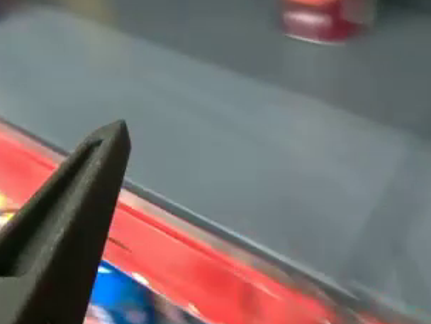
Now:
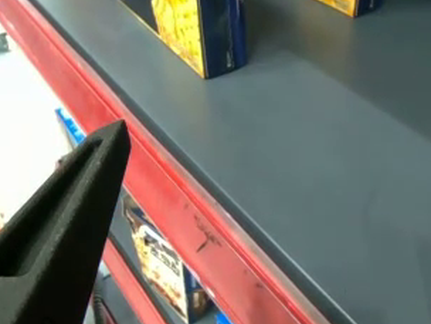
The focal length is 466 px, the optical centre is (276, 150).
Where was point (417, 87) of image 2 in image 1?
[139, 17]
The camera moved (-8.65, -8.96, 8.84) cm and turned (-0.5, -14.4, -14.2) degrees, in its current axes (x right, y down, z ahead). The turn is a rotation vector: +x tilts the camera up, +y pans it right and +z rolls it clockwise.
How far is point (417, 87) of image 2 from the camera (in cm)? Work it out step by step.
In image 1: (139, 17)
Lens distortion: small
With the camera's turn undone = (139, 17) rotated by (0.5, 14.4, 14.2) degrees = (294, 2)
Shift in x = 294 - 417 = -123 px
Pixels from centre = 294 - 276 = 18 px
Depth = (focal length * move right - pixels from centre * move ahead) / shift = (466 * (-8.65) - 18 * 8.84) / (-123) = (-4030.9 - 159.12) / (-123) = -4190.02 / (-123) = 34.1 cm
